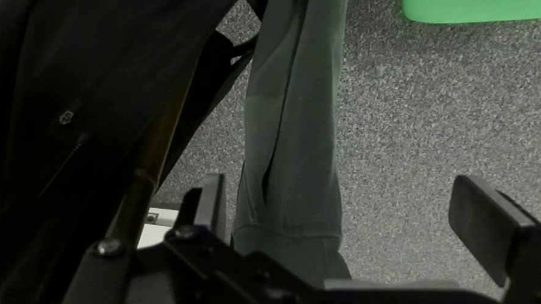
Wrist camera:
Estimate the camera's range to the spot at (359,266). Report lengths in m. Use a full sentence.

The estimated depth of the spot at (359,266) from the camera is 2.38 m.

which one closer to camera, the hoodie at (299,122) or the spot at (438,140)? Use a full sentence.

Of the hoodie at (299,122) and the spot at (438,140), the shallower in depth is the hoodie at (299,122).

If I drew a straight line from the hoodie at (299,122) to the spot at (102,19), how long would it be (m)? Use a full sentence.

The hoodie at (299,122) and the spot at (102,19) are 0.28 m apart.

